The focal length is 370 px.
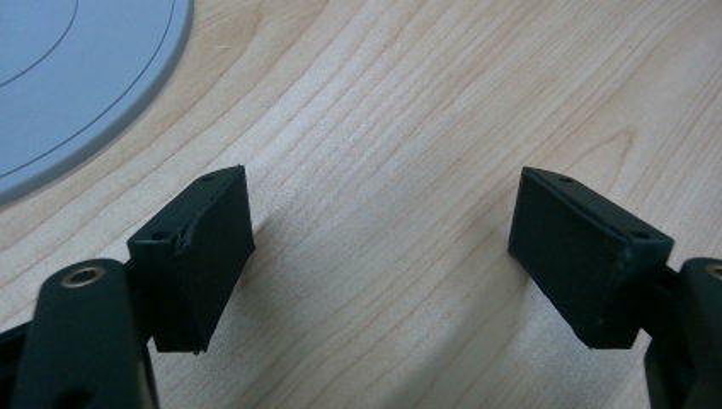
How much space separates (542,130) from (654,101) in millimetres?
44

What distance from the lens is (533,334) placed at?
0.094 m

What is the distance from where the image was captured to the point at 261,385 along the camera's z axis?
88 mm

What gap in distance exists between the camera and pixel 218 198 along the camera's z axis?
75mm

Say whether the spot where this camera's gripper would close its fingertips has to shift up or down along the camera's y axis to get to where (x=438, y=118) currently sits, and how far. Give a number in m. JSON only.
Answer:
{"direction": "up", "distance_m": 0.023}

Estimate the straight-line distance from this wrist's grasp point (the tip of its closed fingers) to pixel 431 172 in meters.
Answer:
0.018

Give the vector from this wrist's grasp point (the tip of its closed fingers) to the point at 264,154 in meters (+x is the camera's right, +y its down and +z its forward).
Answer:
(-0.034, -0.011, 0.006)

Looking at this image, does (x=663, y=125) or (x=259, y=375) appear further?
(x=663, y=125)

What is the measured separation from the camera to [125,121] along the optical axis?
11.6cm

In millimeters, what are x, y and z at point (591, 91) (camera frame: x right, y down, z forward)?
(80, -39, 127)

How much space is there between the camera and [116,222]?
10.4 centimetres

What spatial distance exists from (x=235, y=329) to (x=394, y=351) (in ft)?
0.132

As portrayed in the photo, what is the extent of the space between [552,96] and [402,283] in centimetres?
8.4

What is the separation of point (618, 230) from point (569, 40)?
102 mm

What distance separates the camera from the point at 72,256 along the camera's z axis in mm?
100

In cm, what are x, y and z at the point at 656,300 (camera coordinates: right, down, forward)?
(5.2, 1.7, 6.5)

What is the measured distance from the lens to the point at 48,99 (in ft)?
0.380

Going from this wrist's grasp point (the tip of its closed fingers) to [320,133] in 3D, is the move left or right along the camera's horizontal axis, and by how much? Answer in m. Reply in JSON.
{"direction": "left", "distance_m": 0.017}

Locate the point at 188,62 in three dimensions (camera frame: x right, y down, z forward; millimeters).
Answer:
(-60, -50, 128)

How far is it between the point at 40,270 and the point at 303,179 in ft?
0.245

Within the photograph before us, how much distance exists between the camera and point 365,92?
124 mm

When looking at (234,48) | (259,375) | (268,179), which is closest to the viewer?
(259,375)

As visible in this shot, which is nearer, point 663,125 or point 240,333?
point 240,333

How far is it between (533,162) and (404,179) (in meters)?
0.041

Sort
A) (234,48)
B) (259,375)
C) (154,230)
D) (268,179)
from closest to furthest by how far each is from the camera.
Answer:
(154,230)
(259,375)
(268,179)
(234,48)

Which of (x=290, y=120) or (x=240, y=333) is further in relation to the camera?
(x=290, y=120)

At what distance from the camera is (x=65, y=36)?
126mm
